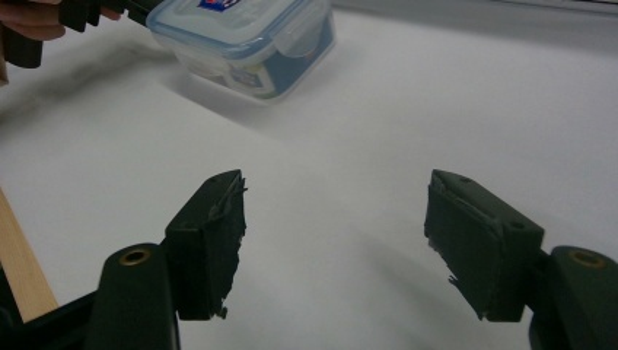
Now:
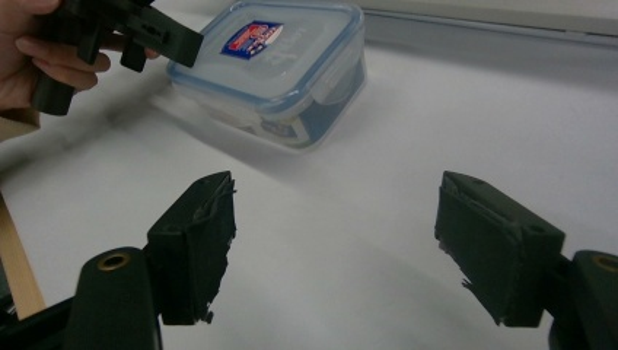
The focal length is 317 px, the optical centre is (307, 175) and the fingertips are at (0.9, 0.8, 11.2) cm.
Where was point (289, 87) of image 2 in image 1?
[254, 35]
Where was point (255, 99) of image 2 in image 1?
[222, 44]
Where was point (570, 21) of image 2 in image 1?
out of view
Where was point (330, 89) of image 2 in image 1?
[293, 41]
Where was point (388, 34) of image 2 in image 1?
out of view
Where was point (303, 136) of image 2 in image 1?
[269, 86]
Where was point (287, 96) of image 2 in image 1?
[252, 43]
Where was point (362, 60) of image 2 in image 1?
[330, 20]
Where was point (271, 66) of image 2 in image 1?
[241, 17]
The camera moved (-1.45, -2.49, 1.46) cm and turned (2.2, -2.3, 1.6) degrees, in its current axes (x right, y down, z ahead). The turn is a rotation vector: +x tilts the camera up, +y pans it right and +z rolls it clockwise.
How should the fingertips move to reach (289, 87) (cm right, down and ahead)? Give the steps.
Match in image 1: (254, 35)
Lens distortion: small
Corrected for the turn = (254, 35) rotated by (-2.2, 2.3, -1.6) degrees = (264, 51)
Parallax in y = 51 - 87 = -36 px
Pixels from centre = 51 - 175 = -124 px
Depth = (focal length × move down - pixels from centre × move ahead) / parallax = (317 × (-2.49) - (-124) × 1.46) / (-36) = (-789.33 - (-181.04)) / (-36) = -608.29 / (-36) = 16.9 cm
Right of the camera = (x - centre x) × depth / focal length = (289 - 307) × 16.9 / 317 = -1.0 cm
Down from the camera = (y - centre y) × depth / focal length = (87 - 175) × 16.9 / 317 = -4.7 cm
Offset = (right, down, depth) - fingertips = (-1.0, -4.7, 16.9) - (0.9, 0.8, 11.2) = (-1.9, -5.5, 5.7) cm
If I closed now, would that point be between the fingertips? no
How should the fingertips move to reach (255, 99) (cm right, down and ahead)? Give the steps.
Match in image 1: (222, 44)
Lens distortion: small
Corrected for the turn = (222, 44) rotated by (-2.2, 2.3, -1.6) degrees = (233, 61)
Parallax in y = 61 - 99 = -38 px
Pixels from centre = 61 - 175 = -114 px
Depth = (focal length × move down - pixels from centre × move ahead) / parallax = (317 × (-2.49) - (-114) × 1.46) / (-38) = (-789.33 - (-166.44)) / (-38) = -622.89 / (-38) = 16.4 cm
Right of the camera = (x - centre x) × depth / focal length = (255 - 307) × 16.4 / 317 = -2.7 cm
Down from the camera = (y - centre y) × depth / focal length = (99 - 175) × 16.4 / 317 = -3.9 cm
Offset = (right, down, depth) - fingertips = (-2.7, -3.9, 16.4) - (0.9, 0.8, 11.2) = (-3.6, -4.7, 5.2) cm
If I closed now, would that point be between the fingertips? no
